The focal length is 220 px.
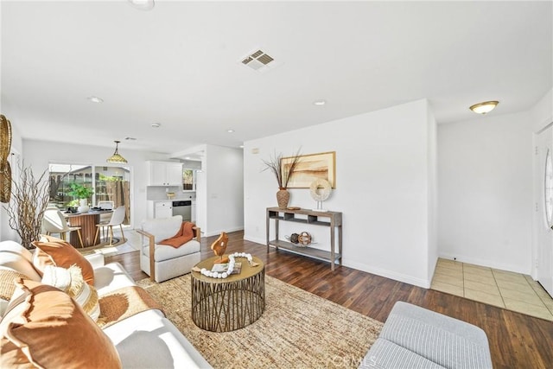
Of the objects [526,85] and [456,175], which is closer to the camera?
[526,85]

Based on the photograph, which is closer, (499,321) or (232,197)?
(499,321)

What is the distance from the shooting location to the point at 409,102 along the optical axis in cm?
293

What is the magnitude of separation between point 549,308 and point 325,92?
341 cm

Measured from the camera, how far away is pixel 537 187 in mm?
3059

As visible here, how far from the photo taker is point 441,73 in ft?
7.11

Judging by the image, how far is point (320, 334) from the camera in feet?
6.50

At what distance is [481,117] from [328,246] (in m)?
3.28

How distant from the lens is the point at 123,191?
6.71 m

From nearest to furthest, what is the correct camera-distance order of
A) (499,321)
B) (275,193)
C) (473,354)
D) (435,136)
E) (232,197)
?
(473,354) → (499,321) → (435,136) → (275,193) → (232,197)

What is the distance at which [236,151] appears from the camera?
6484 millimetres

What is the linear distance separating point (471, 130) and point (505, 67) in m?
2.00

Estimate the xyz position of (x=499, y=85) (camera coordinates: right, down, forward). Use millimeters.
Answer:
(2452, -1091, 2410)

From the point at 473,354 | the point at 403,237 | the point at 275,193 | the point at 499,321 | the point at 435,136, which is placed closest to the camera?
the point at 473,354

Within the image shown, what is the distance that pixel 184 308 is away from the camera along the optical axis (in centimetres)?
238

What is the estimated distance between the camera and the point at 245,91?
8.47ft

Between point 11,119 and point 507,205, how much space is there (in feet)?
25.8

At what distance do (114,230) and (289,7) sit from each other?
7.60 meters

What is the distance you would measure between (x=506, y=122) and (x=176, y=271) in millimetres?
5470

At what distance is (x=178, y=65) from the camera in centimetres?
202

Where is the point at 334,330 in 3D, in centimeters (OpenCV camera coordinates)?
(54, 135, 202)

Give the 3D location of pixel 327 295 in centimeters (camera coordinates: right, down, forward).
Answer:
(62, 136, 267)

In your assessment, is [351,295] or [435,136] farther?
[435,136]
